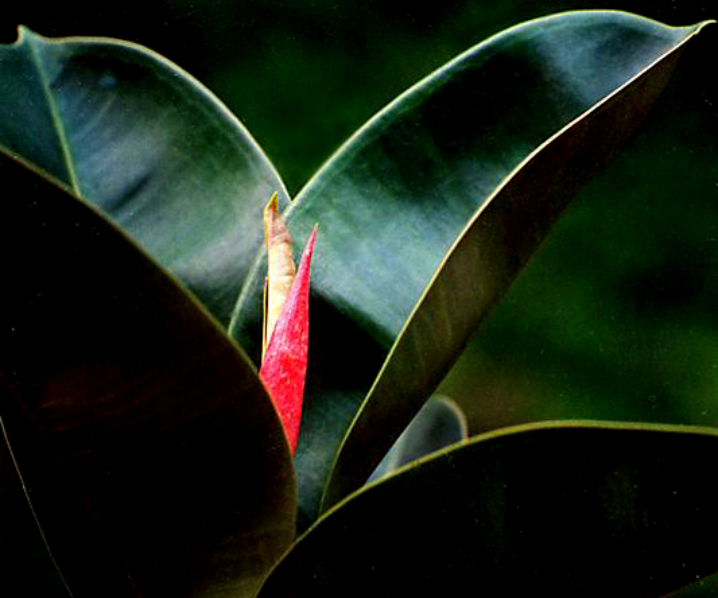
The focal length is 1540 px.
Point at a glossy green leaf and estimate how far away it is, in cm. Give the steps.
Pixel: (445, 197)
Opposite edges: (299, 492), (602, 15)
Apparent span = √((602 − 299)² + (492 − 15)²) = 565 px
True span ≈ 18.7 cm
Distance = focal length × true span ÷ apparent span = 1540 × 18.7 ÷ 565 = 51.0 cm
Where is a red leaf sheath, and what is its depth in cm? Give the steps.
Pixel: (291, 349)
Opposite edges: (291, 451), (315, 228)
Apparent span = √((315 − 291)² + (451 − 228)²) = 224 px
True span ≈ 6.6 cm
Distance = focal length × true span ÷ apparent span = 1540 × 6.6 ÷ 224 = 45.4 cm
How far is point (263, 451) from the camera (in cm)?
40.6
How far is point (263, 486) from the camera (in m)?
0.413
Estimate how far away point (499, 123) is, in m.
0.510
